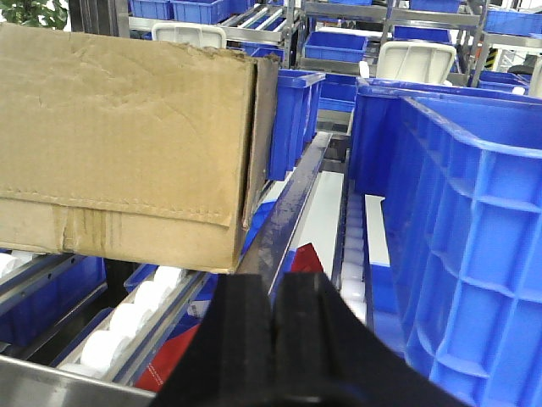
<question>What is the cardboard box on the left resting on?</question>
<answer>The cardboard box is resting on a track with white rollers.</answer>
<question>Of pixel [306, 364] and the blue bin at [474, 228], which sits deeper in the scene?</question>
<answer>the blue bin at [474, 228]</answer>
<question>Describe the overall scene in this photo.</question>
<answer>It looks like a warehouse or sorting area with roller tracks and racks of plastic containers. A big box sits on the left and a large bin stands on the right. The dark, blurry end of the gripper shows at the bottom.</answer>
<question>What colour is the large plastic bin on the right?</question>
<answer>Blue</answer>
